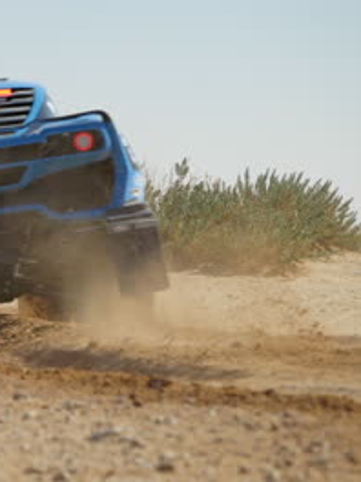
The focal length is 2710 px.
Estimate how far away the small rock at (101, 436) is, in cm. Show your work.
Edge pixels: (87, 439), (118, 430)
True size ~ 13.8 cm
Apparent size = sqrt((118 - 87)**2 + (439 - 430)**2) = 32 px
Distance from the camera = focal length * true size / apparent size = 2710 * 13.8 / 32 = 1168.7 cm
